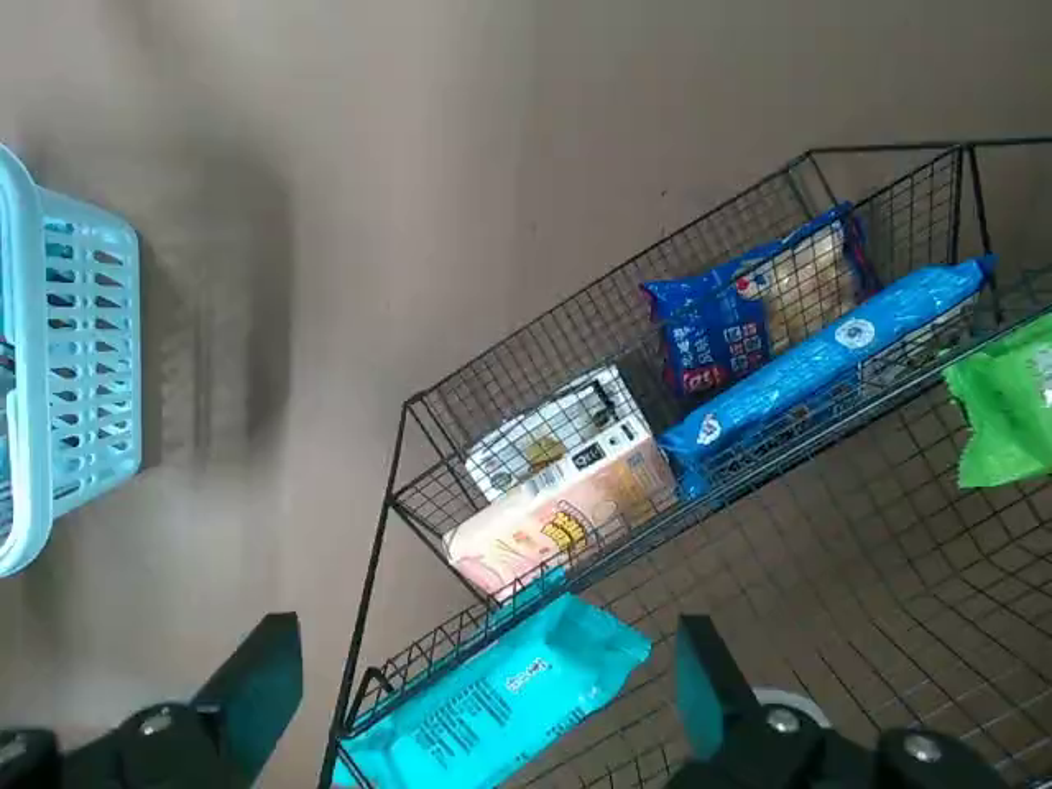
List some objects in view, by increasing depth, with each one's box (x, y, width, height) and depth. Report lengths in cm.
green snack bag: [944, 316, 108, 172], 21.6 cm
turquoise snack bag: [344, 595, 307, 194], 22.9 cm
blue cookie package: [659, 255, 337, 243], 39.4 cm
pink carton box: [444, 416, 232, 184], 41.4 cm
light blue plastic basket: [0, 146, 141, 431], 52.0 cm
blue cookie package: [641, 202, 235, 194], 53.1 cm
blue snack bag: [641, 260, 128, 134], 53.6 cm
black wire rack: [319, 138, 733, 649], 60.7 cm

